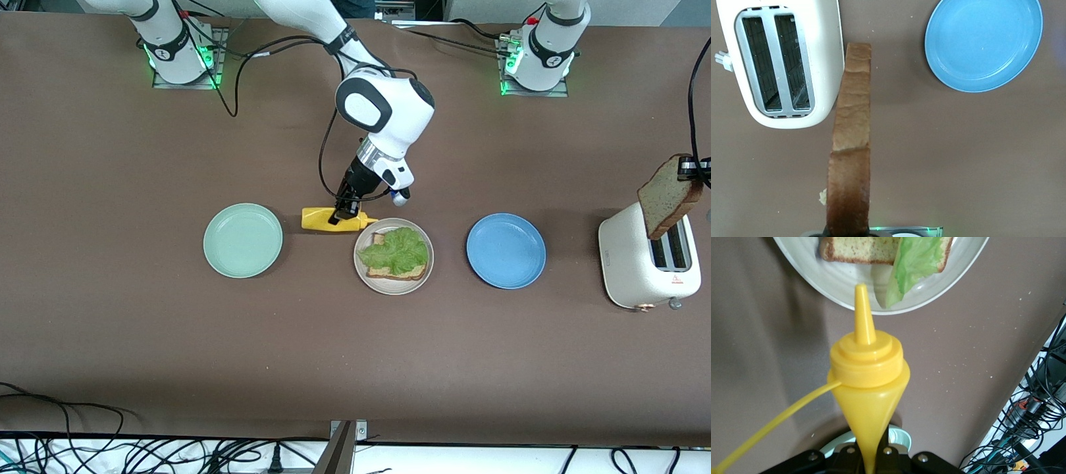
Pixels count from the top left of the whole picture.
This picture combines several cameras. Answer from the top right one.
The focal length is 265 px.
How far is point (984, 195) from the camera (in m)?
0.644
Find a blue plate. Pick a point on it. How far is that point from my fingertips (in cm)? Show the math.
Where the fingertips would meet: pixel (849, 219), depth ≈ 16.4 cm
Blue plate: pixel (983, 33), depth ≈ 47.1 cm
Ahead = object depth − fingertip depth = 47.1 − 16.4 = 30.7 cm
Right of the fingertips ≈ 21.9 cm
Down from the fingertips ≈ -21.6 cm
Distance = √(ahead² + right² + down²) = √(30.7² + 21.9² + (-21.6)²) = 43.5 cm
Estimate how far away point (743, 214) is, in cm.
70.8
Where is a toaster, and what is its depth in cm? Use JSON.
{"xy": [779, 44], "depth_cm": 34.3}
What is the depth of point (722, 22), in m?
0.330
